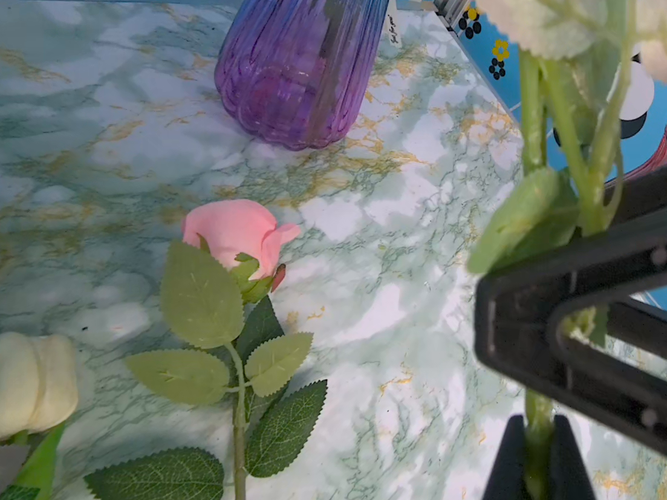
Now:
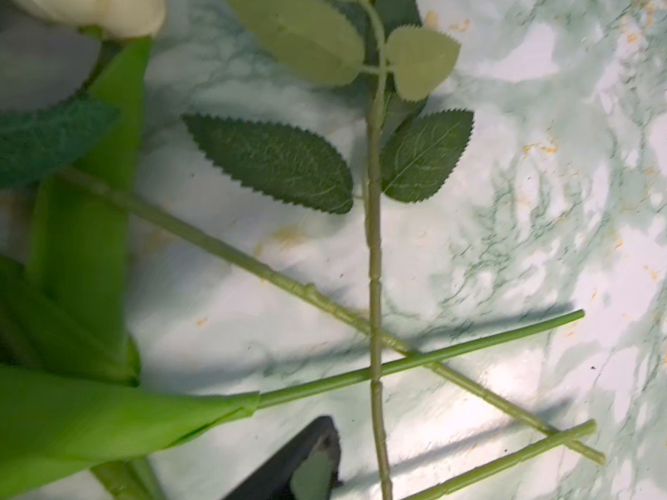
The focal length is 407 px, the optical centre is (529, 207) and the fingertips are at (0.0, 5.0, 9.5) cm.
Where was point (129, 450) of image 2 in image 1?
out of view
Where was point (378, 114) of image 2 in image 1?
[240, 417]
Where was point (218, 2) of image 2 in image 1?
[119, 370]
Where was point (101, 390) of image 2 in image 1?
out of view
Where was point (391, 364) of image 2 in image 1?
out of view
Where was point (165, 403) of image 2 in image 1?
out of view
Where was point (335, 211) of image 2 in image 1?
out of view
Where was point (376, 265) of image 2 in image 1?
out of view
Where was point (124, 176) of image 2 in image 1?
out of view
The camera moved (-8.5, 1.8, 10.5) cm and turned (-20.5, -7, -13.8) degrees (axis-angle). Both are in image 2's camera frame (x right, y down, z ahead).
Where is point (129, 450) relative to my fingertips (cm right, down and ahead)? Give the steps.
Match in image 1: out of view, so can't triangulate
Estimated depth ≈ 11.1 cm
Right of the camera ≈ -11.0 cm
Down from the camera ≈ 6.2 cm
Offset = (right, down, depth) - fingertips = (-11.0, 6.2, 11.1) - (0.0, 5.0, 9.5) = (-11.0, 1.2, 1.6) cm
Would the fingertips close on that exact spot? no
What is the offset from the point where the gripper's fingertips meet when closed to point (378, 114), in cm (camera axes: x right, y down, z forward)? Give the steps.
Match in image 1: (240, 417)
Lens distortion: small, but non-square pixels can throw off triangulation
Estimated depth ≈ 16.1 cm
Right of the camera ≈ -6.0 cm
Down from the camera ≈ -3.5 cm
Offset = (right, down, depth) - fingertips = (-6.0, -3.5, 16.1) - (0.0, 5.0, 9.5) = (-6.0, -8.5, 6.6) cm
Would the fingertips close on that exact spot? no
